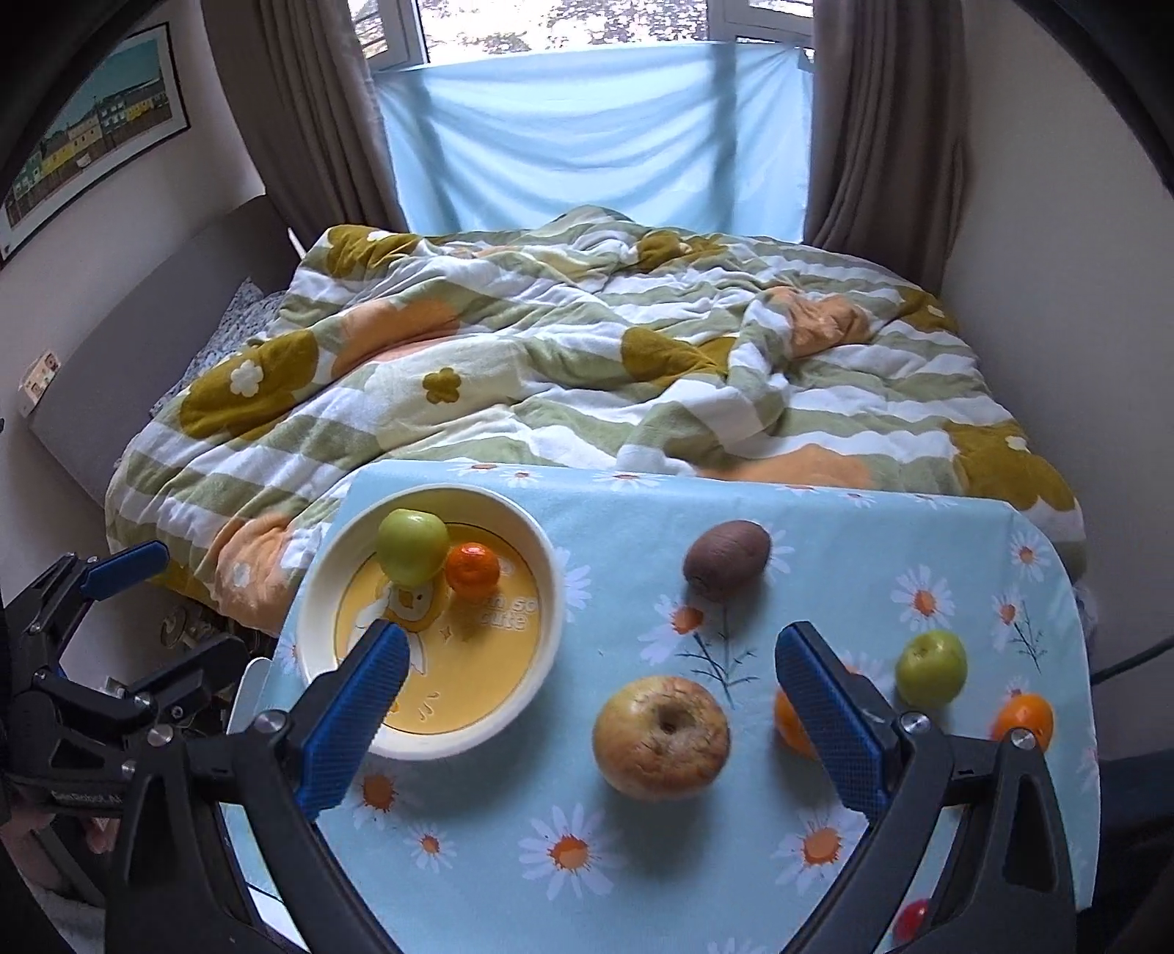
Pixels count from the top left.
An arrow in the image starts at the kiwi and ends at the green apple at [412, 545]. Ignoring vertical movement, which way does it point, left or right?
Answer: left
In a horizontally flipped copy of this photo, which side of the green apple at [412, 545] would the kiwi be on: right or left?
Answer: left
Rejecting the object shown lower in the frame, which of the small orange at [471, 567] or the yellow apple at [660, 736] would be chosen?
Answer: the small orange
Between the claim that the yellow apple at [660, 736] is further left than the small orange at [471, 567] and the claim that the small orange at [471, 567] is further left than the yellow apple at [660, 736], which is correct, the first claim or the second claim?
Answer: the second claim
